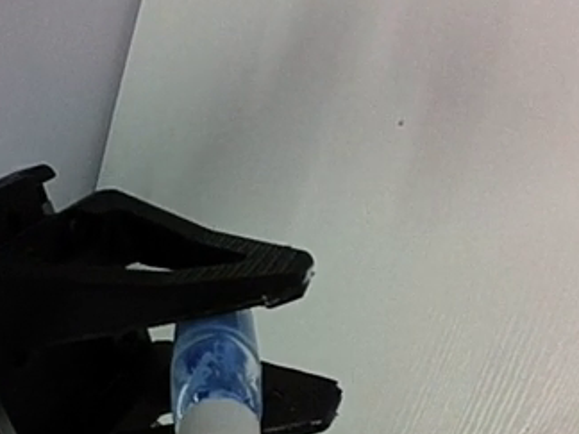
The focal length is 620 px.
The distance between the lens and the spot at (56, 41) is 57 centimeters.
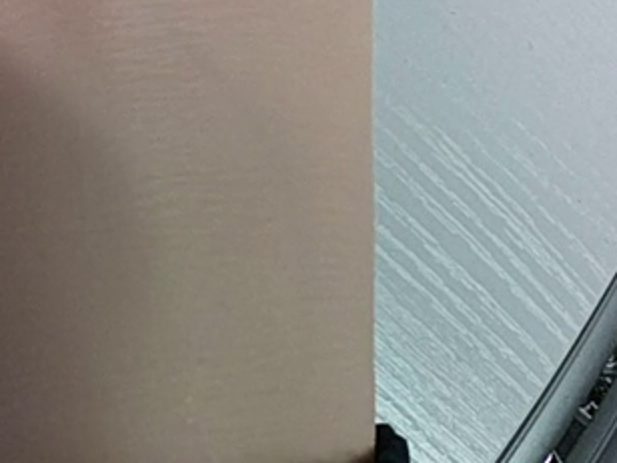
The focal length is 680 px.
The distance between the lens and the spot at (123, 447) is 6 centimeters.
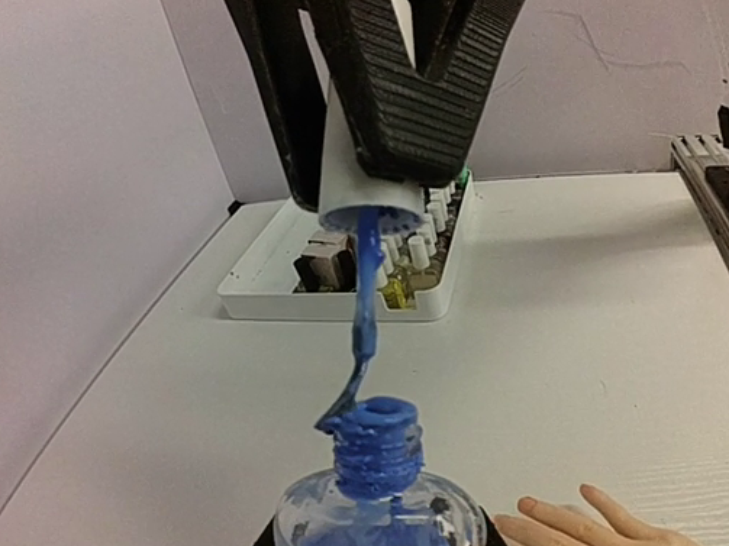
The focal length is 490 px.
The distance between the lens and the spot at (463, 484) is 32 centimeters.
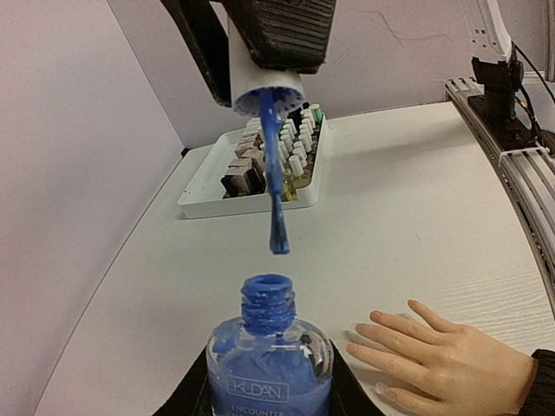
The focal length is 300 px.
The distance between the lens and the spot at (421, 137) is 49 centimeters.
